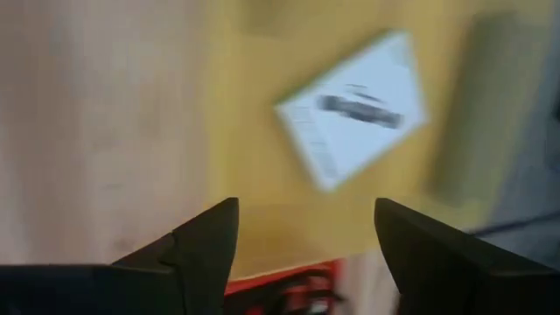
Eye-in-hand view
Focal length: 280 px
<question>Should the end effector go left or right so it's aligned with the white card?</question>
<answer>right</answer>
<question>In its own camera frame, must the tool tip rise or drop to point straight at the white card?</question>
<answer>up</answer>
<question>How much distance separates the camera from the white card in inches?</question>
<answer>8.6 in</answer>
